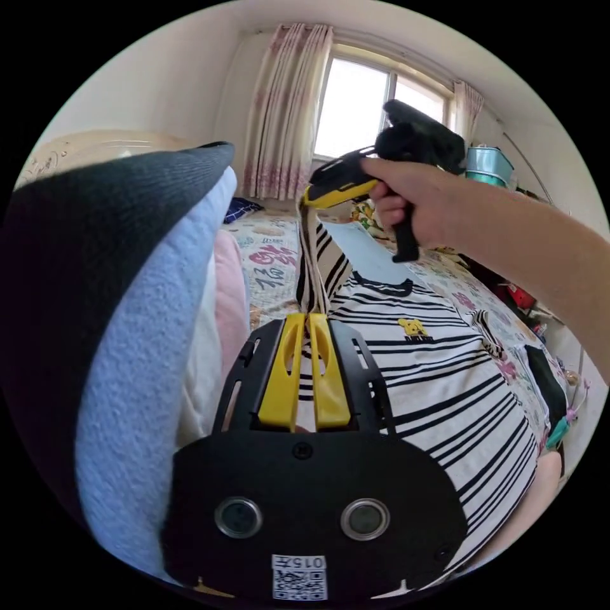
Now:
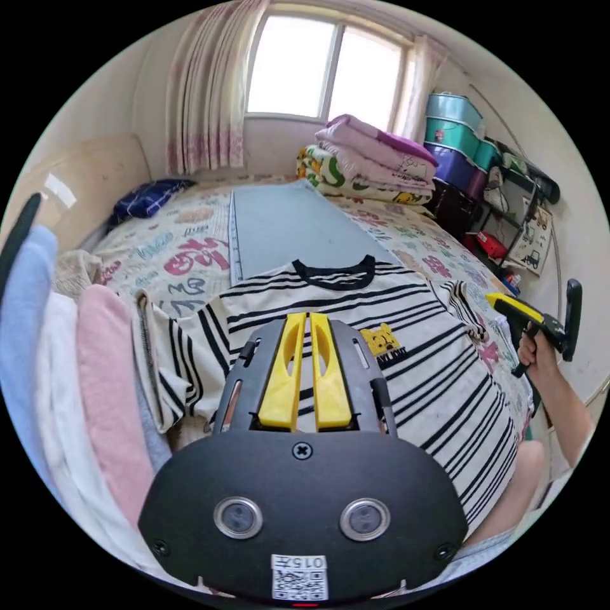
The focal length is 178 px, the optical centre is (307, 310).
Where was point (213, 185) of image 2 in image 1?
[278, 214]
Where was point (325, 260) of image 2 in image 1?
[375, 277]
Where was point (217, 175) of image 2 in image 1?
[283, 206]
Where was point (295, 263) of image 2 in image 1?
[354, 273]
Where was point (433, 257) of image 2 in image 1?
[462, 294]
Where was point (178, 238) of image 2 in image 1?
[258, 242]
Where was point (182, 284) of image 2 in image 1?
[266, 270]
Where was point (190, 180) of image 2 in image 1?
[260, 205]
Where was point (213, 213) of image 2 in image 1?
[284, 233]
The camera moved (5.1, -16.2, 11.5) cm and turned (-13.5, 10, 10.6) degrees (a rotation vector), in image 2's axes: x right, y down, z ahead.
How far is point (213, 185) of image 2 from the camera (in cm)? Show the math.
In image 1: (278, 214)
Lens distortion: too large to triangulate
Depth ≈ 110.9 cm
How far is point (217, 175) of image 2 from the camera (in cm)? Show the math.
In image 1: (283, 206)
Lens distortion: too large to triangulate
Depth ≈ 121.2 cm
